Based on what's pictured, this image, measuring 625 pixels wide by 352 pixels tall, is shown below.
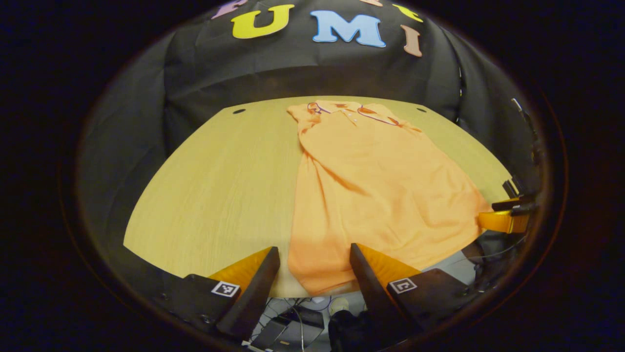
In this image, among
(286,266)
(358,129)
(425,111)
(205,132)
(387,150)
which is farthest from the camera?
(425,111)

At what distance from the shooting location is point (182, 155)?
1.044ft

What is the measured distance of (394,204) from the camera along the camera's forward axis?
0.616 feet

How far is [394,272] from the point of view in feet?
0.261

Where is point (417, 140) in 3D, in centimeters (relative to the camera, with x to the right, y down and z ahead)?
(26.6, -11.4, 31.7)

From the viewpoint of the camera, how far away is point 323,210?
0.629 feet

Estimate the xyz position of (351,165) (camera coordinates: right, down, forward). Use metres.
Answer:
(0.064, -0.028, 0.252)

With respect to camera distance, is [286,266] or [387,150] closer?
[286,266]

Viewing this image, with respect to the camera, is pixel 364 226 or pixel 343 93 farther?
pixel 343 93

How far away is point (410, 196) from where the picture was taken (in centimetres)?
19.4

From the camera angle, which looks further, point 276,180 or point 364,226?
point 276,180

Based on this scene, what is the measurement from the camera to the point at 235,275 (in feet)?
0.267

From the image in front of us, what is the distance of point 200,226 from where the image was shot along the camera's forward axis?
0.173m

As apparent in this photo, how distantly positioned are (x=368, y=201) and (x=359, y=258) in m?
0.102

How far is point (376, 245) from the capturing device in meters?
0.151

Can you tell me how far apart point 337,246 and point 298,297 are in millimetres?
77

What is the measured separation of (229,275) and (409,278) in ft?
0.388

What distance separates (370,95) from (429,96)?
1.426ft

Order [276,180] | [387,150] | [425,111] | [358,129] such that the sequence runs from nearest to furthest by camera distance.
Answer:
[276,180] < [387,150] < [358,129] < [425,111]

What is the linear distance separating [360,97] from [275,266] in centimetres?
82.8

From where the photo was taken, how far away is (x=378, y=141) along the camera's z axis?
311 mm

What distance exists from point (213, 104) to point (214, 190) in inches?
30.32

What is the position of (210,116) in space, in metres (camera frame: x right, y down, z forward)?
(-0.601, -0.425, 0.707)
